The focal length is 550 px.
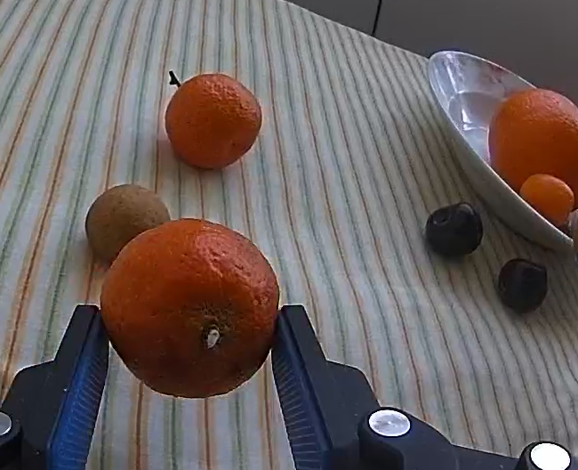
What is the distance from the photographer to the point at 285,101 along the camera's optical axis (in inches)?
10.35

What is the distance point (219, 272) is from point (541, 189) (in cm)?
19.4

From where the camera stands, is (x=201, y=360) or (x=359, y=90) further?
(x=359, y=90)

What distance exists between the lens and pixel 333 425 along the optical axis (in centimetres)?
8.5

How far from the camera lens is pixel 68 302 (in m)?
0.144

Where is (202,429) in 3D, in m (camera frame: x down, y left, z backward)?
(0.052, 0.021, -0.138)

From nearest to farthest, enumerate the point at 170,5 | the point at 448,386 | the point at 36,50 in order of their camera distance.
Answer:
the point at 448,386 < the point at 36,50 < the point at 170,5

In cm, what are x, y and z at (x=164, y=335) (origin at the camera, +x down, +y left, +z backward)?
(1.9, 2.3, -10.2)

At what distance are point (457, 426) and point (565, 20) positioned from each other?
0.579 metres

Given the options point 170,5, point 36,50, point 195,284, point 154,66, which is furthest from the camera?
point 170,5

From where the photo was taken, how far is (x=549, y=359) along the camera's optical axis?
215 millimetres

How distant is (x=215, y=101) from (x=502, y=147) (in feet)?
0.531

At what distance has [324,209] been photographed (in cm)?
22.3

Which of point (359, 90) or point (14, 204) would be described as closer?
point (14, 204)

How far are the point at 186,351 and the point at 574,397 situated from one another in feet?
0.597

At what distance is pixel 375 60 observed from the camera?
1.122ft

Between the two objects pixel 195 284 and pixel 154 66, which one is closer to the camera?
pixel 195 284

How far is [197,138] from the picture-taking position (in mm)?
195

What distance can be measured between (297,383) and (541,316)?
7.11 inches

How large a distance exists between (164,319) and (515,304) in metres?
0.176

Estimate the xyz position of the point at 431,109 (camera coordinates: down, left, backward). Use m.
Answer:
(-0.075, -0.090, -0.326)

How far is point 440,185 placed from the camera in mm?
272

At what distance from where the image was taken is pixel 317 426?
86 mm
